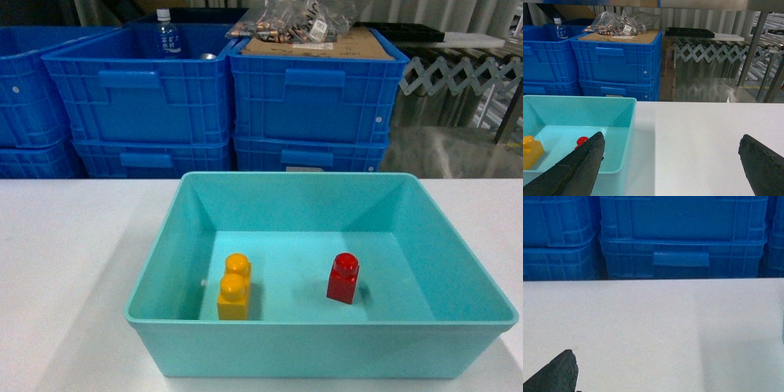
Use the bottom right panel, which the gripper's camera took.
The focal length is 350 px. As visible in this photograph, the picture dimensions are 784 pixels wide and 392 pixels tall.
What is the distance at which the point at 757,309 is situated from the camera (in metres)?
0.53

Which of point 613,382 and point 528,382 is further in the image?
point 613,382

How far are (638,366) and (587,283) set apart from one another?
22.7 cm

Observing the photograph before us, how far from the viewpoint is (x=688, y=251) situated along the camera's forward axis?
629mm

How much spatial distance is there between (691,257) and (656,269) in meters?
0.07

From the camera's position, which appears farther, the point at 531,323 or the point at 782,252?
the point at 782,252

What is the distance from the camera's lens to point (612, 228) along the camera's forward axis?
0.63m

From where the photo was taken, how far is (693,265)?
2.062ft

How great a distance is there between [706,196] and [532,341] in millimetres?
348

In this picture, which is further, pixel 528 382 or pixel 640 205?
pixel 640 205

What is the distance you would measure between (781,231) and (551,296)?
428 millimetres

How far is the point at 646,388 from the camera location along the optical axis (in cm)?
41.2

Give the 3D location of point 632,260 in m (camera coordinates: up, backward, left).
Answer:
(0.062, -0.658, 0.038)

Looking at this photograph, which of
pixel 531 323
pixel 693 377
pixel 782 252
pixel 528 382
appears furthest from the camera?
pixel 782 252

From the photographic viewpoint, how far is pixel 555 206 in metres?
0.57

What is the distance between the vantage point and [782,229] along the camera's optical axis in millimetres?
630

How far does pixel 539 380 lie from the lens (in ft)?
0.29

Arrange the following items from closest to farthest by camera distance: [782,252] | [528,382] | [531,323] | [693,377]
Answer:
[528,382] < [693,377] < [531,323] < [782,252]

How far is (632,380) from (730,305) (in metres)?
0.20

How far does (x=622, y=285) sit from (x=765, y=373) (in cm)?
29.0

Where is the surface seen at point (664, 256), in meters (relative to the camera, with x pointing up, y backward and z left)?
(0.068, -0.629, -0.020)

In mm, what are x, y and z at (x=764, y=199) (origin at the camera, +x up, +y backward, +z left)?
(160, -570, -188)

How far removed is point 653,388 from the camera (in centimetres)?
41.1
